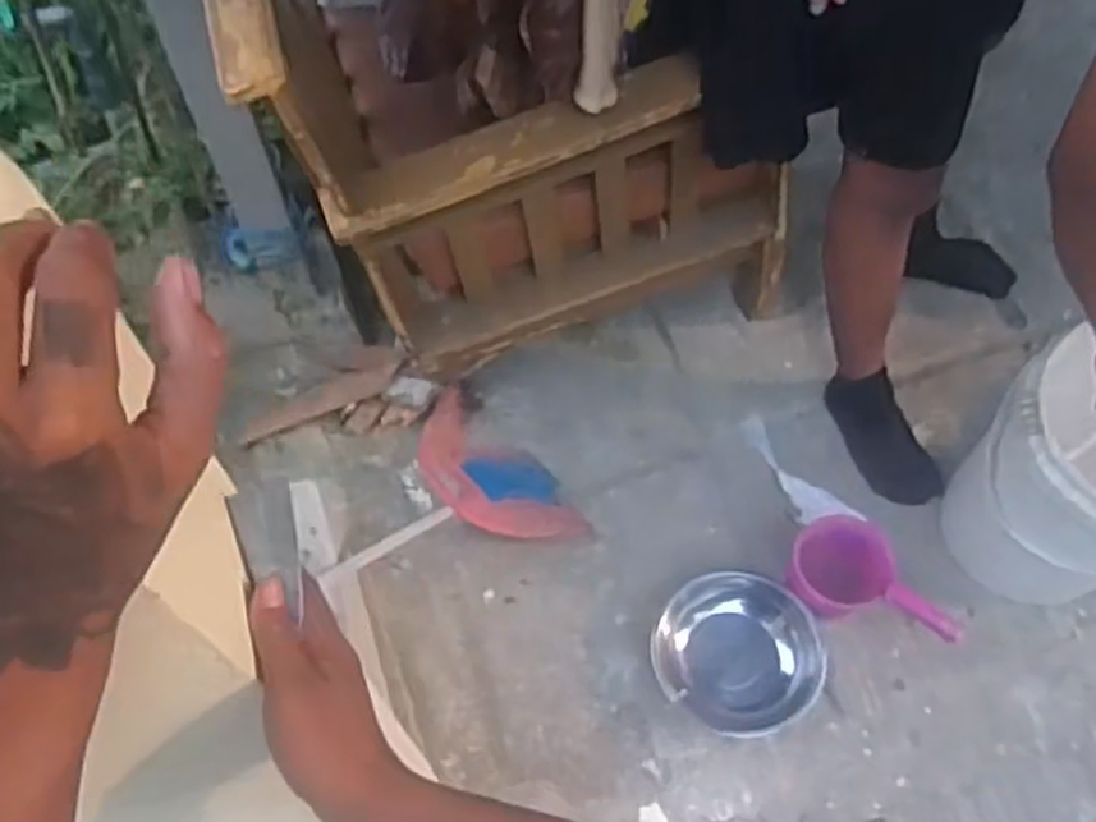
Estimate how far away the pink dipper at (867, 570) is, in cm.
134.5
